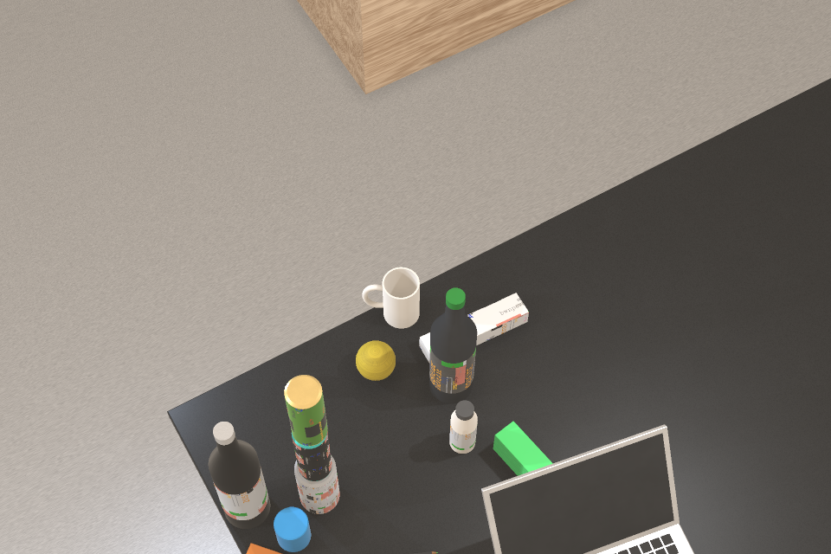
The distance between the lens and the bottle at column 463, row 428 is 7 ft.
In terms of distance to the camera, between the cylinder at column 292, row 529 and the spot at pixel column 193, row 35 the larger belongs to the spot at pixel column 193, row 35.
The cylinder at column 292, row 529 lies at a distance from the bottle at column 463, row 428 of about 1 ft.
The camera is separated from the spot at pixel column 387, row 519 by 7 ft.
Along the camera's viewing axis, the mug at column 396, row 306 is 7 ft out.
Comparing how far the spot at pixel column 604, row 500 and the spot at pixel column 12, row 114 are from the camera, the nearer is the spot at pixel column 604, row 500.
Along the camera's viewing axis, the spot at pixel column 492, row 315 is 7 ft out.
